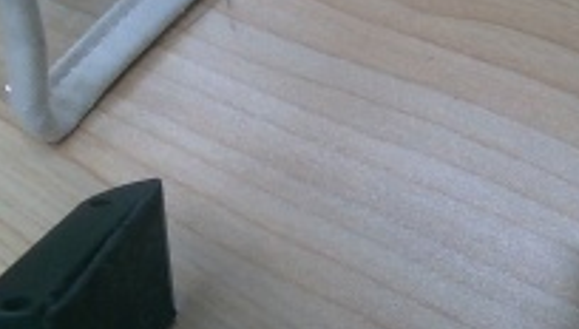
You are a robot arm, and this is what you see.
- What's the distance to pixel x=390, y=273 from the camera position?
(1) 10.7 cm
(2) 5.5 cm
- 1
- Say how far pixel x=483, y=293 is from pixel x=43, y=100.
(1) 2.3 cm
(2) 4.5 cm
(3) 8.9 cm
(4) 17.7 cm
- 3
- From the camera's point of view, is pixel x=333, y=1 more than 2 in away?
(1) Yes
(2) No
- 1
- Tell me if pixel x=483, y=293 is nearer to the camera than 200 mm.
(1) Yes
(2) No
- 1
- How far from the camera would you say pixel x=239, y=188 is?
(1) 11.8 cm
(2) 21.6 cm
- 1
